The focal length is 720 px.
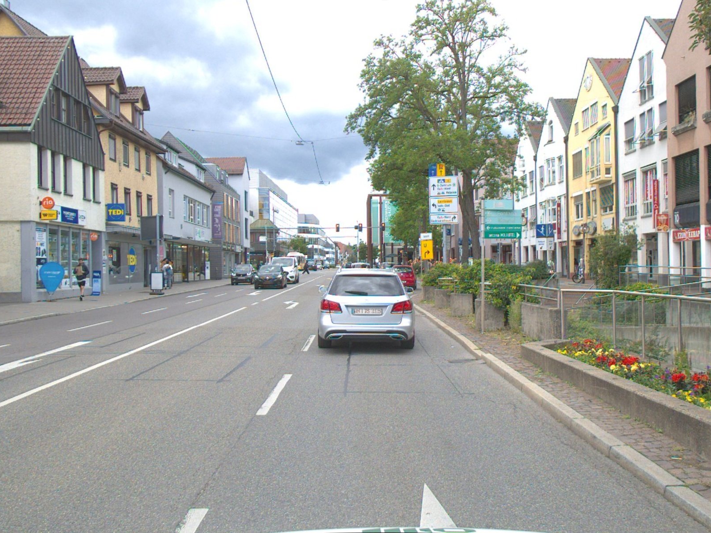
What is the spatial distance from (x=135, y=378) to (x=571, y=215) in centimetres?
5449

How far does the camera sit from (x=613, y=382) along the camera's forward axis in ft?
24.4

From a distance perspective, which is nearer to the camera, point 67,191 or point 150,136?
point 67,191

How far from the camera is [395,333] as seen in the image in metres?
12.4

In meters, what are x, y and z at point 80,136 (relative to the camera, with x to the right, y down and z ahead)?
(-13.25, -5.98, 35.09)

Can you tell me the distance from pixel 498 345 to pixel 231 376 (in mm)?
5433

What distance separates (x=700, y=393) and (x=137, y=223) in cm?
4112

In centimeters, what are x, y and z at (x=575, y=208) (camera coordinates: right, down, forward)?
(1843, -465, 5938)

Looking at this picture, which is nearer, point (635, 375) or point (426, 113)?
point (635, 375)

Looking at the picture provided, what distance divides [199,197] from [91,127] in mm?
25457

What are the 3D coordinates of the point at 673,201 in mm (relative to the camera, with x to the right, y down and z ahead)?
(15880, -3093, 35244)

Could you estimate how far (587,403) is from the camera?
25.0 ft

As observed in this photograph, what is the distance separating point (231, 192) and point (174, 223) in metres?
23.6

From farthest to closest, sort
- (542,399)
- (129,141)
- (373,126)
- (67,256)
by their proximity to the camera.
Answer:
(129,141), (373,126), (67,256), (542,399)

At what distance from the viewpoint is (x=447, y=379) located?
9857 mm

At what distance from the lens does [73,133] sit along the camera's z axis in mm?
34089

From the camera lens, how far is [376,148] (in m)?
43.6

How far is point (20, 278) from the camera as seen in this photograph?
2997 centimetres

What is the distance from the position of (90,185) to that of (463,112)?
20679mm

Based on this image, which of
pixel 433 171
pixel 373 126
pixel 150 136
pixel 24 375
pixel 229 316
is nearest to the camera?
pixel 24 375

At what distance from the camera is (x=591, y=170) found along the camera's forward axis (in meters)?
52.7

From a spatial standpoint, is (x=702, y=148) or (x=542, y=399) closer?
(x=542, y=399)

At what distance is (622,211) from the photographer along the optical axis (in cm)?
4857
